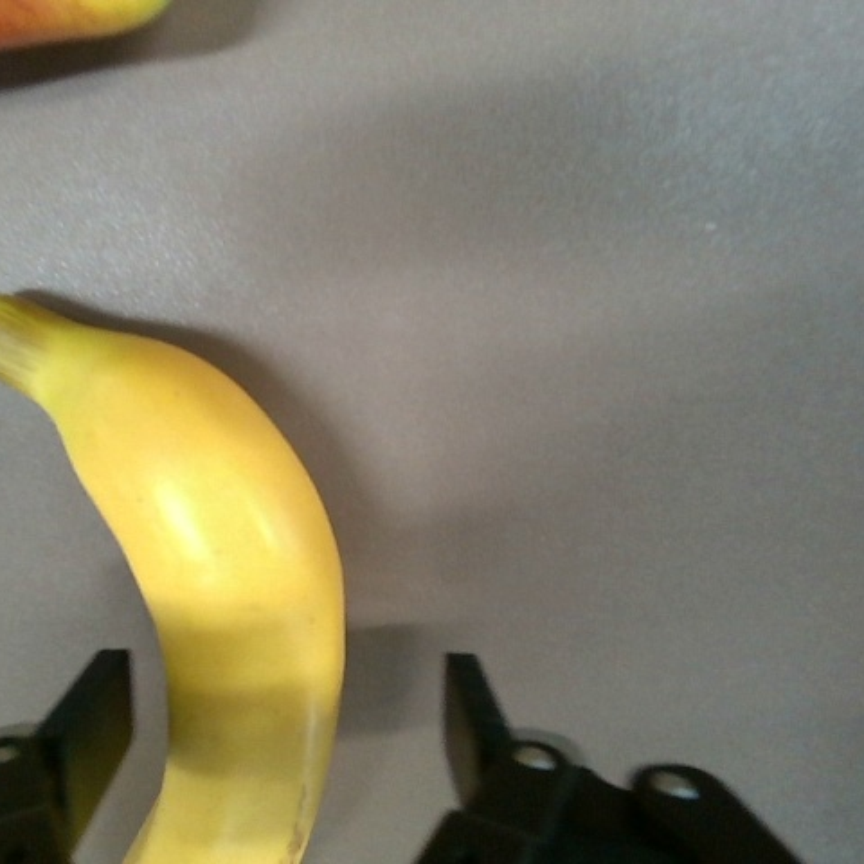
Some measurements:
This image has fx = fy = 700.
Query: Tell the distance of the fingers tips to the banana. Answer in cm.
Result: Close to 6.6 cm.
